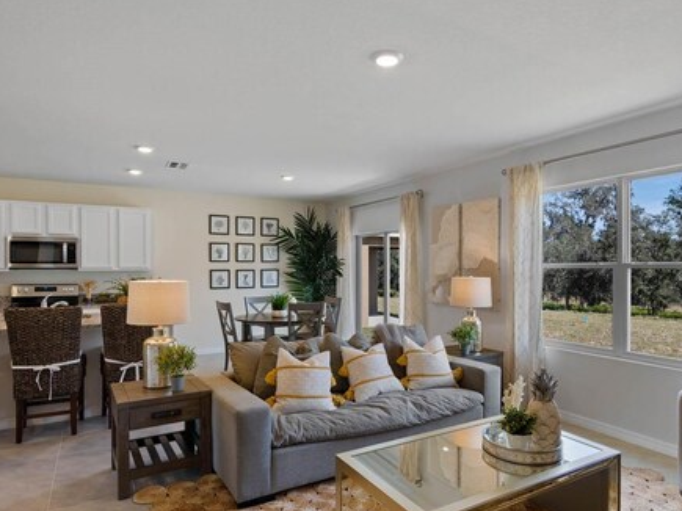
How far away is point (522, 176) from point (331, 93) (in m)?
2.10

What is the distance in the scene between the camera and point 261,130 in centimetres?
408

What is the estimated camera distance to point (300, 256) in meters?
7.82

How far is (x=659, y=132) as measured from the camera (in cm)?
344

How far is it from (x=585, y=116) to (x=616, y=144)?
378 mm

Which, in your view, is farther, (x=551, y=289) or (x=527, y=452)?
(x=551, y=289)

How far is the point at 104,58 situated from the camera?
2.70 metres

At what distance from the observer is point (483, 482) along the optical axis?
6.71 ft

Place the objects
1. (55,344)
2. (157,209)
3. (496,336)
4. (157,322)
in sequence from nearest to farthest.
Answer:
1. (157,322)
2. (55,344)
3. (496,336)
4. (157,209)

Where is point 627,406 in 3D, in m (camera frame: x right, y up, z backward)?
(2.25, -1.18, -3.59)

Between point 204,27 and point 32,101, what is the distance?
175 centimetres

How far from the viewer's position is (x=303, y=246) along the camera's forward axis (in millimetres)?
7822

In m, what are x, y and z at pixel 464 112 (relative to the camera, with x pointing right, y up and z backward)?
(0.92, 1.05, -3.53)

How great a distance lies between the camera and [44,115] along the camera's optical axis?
3678 mm

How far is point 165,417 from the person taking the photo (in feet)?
9.48

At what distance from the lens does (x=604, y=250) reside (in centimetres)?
392

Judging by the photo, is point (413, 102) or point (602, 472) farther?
point (413, 102)

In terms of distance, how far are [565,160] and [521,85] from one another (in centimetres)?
140

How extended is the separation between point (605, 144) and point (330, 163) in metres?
2.71

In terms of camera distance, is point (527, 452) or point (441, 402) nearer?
point (527, 452)

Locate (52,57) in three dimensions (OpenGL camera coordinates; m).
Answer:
(-1.54, 1.06, -2.68)

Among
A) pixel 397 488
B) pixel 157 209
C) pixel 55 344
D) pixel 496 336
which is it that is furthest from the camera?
pixel 157 209

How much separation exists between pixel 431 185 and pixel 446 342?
191cm
